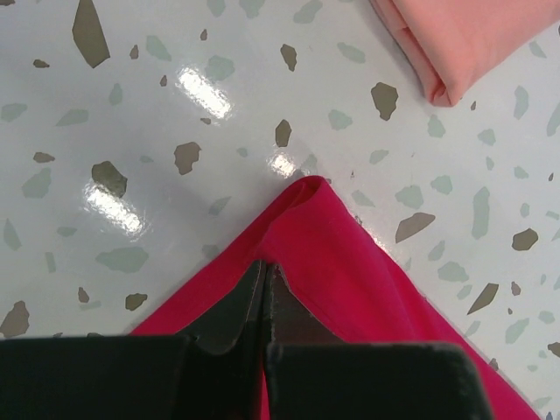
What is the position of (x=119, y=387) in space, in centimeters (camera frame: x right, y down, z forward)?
(-1.5, 1.6, 3.1)

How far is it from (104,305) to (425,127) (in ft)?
0.652

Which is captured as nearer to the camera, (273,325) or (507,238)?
(273,325)

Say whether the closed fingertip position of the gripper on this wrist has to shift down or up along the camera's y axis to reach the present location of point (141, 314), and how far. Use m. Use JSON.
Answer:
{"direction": "down", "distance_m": 0.030}

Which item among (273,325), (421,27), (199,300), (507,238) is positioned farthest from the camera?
(507,238)

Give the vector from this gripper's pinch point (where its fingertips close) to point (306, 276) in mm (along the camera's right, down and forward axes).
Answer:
(20, 10, 37)

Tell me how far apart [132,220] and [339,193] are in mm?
110

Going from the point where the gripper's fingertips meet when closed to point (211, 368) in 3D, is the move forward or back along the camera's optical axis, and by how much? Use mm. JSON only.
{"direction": "back", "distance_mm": 104}

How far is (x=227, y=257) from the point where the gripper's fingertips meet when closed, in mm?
40

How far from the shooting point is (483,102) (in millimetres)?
193

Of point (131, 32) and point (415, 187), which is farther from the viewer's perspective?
point (415, 187)

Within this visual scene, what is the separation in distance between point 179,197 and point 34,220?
0.070 m

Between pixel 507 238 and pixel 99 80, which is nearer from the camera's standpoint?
pixel 99 80

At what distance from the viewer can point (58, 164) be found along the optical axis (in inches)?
6.33

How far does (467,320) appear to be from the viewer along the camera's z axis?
0.220 meters

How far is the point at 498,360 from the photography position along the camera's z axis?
230 millimetres

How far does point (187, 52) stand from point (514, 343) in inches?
10.64

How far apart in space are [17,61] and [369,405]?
19.5cm

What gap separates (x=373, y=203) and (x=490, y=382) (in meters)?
0.154

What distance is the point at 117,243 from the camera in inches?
6.80

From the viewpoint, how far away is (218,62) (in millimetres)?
165

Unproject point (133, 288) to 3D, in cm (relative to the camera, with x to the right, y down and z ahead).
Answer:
(-8.0, 4.0, 17.8)

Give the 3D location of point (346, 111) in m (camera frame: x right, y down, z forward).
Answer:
(0.032, -0.054, 0.181)

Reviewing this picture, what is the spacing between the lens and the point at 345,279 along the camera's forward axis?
0.188m

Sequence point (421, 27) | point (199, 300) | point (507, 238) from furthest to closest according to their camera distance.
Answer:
point (507, 238) → point (199, 300) → point (421, 27)

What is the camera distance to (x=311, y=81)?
0.175 m

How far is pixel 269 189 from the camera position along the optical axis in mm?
181
